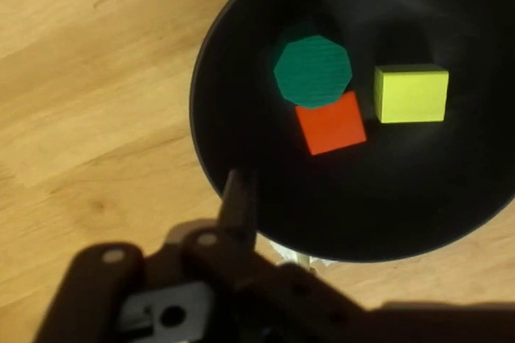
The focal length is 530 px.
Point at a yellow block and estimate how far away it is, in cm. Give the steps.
Position in the image: (412, 96)
Opposite edges: (374, 94), (447, 94)
Span in pixels = 447 - 374 = 73 px
Real span: about 3.8 cm
Distance = focal length * real span / span in pixels = 530 * 3.8 / 73 = 27.6 cm
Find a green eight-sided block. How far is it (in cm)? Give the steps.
Position in the image: (313, 72)
Opposite edges: (275, 81), (349, 62)
Span in pixels = sqrt((349 - 275)^2 + (81 - 62)^2) = 76 px
Real span: about 3.8 cm
Distance = focal length * real span / span in pixels = 530 * 3.8 / 76 = 26.5 cm
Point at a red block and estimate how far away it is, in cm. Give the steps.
Position in the image: (332, 125)
Opposite edges: (303, 132), (360, 114)
Span in pixels = sqrt((360 - 303)^2 + (132 - 114)^2) = 60 px
Real span: about 3.3 cm
Distance = focal length * real span / span in pixels = 530 * 3.3 / 60 = 29.1 cm
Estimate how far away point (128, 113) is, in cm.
31.5
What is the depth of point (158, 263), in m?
0.11
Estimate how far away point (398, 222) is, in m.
0.30
